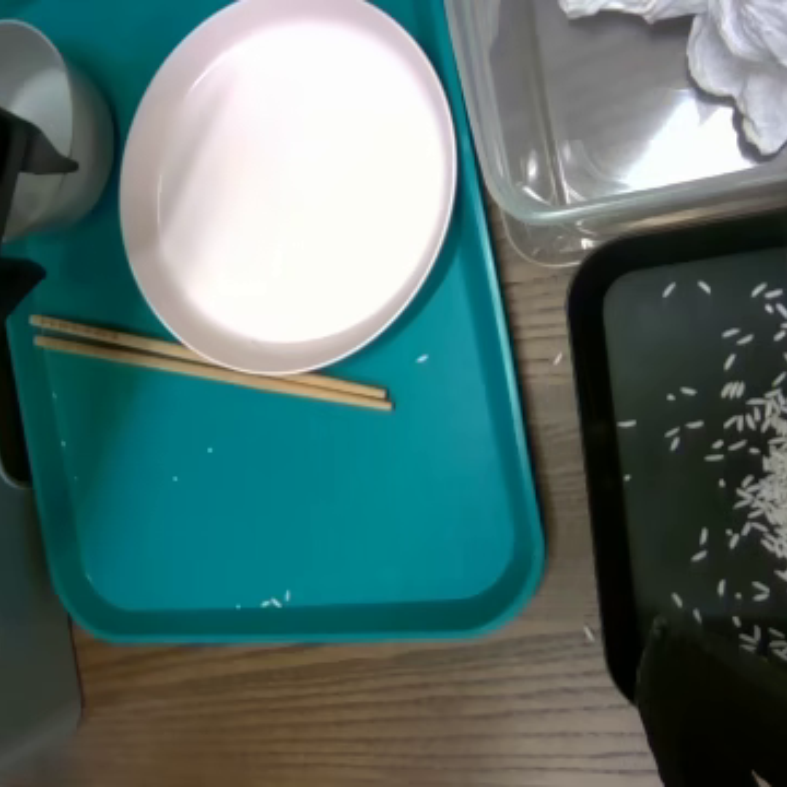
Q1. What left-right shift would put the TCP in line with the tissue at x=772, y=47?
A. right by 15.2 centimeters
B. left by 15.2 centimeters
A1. A. right by 15.2 centimeters

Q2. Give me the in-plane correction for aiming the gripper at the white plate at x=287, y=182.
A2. Left by 0.8 centimeters, up by 1.7 centimeters

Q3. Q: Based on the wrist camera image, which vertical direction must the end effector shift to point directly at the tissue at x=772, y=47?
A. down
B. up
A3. B. up

